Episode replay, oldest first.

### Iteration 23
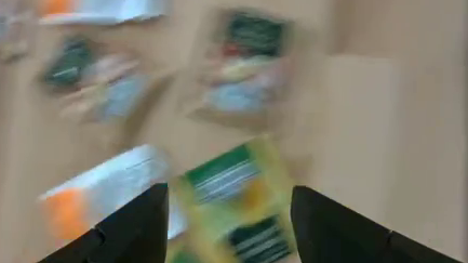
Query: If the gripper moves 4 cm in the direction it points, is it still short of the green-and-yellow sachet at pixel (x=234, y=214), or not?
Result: yes

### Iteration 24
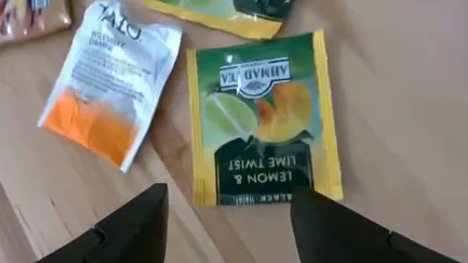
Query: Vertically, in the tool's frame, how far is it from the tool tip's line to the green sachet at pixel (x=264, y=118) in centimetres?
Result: up by 1.1
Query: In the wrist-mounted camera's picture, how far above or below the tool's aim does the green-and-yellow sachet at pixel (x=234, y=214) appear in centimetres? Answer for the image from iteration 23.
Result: down by 6.5

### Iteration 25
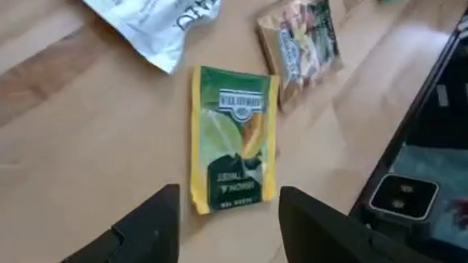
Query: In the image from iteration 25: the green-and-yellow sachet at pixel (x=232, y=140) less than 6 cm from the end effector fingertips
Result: no
